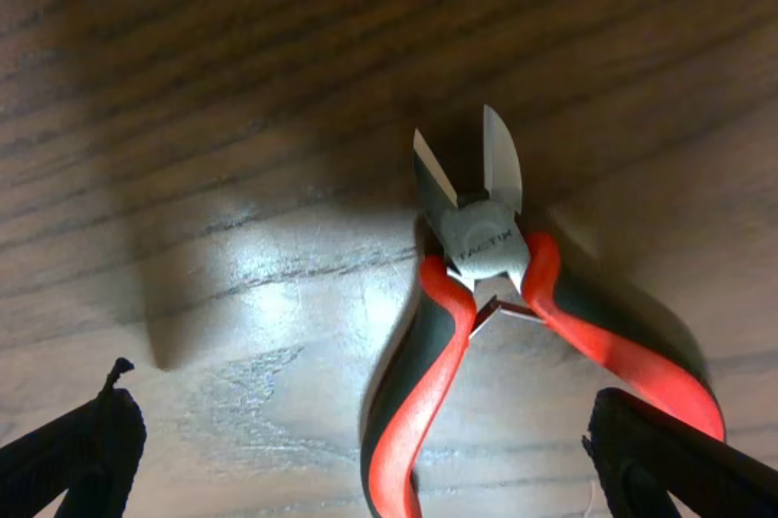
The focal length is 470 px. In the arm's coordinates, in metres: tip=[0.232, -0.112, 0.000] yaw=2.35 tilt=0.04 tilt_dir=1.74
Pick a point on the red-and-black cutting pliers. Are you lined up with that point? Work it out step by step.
Red-and-black cutting pliers: pixel (489, 251)
Spot straight below the gripper: (358, 379)
Gap right in the image ≈ 0.022 m
Gap up in the image ≈ 0.038 m
Image right, in the arm's axes = (cos(yaw), sin(yaw)) = (cos(2.35), sin(2.35)) = (-0.703, 0.711)
Image up, in the arm's axes = (-sin(yaw), cos(yaw)) = (-0.711, -0.703)
Move = gap right * image right + gap up * image up = 0.022 * (-0.703, 0.711) + 0.038 * (-0.711, -0.703) = (-0.042, -0.011) m
Goal = tip + move = (0.232, -0.112) + (-0.042, -0.011) = (0.190, -0.123) m
Length of the move = sqrt((-0.042)^2 + (-0.011)^2) = 0.043 m
Lined up (within 0.02 m)? 0.043 >= 0.02, so no
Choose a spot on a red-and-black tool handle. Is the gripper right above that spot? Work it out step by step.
Red-and-black tool handle: pixel (578, 311)
Spot straight below the gripper: (358, 379)
Gap right in the image ≈ 0.041 m
Gap up in the image ≈ 0.026 m
Image right, in the arm's axes = (cos(yaw), sin(yaw)) = (cos(2.35), sin(2.35)) = (-0.703, 0.711)
Image up, in the arm's axes = (-sin(yaw), cos(yaw)) = (-0.711, -0.703)
Move = gap right * image right + gap up * image up = 0.041 * (-0.703, 0.711) + 0.026 * (-0.711, -0.703) = (-0.047, 0.011) m
Goal = tip + move = (0.232, -0.112) + (-0.047, 0.011) = (0.185, -0.101) m
Length of the move = sqrt((-0.047)^2 + 0.011^2) = 0.048 m
Lined up (within 0.02 m)? 0.048 >= 0.02, so no
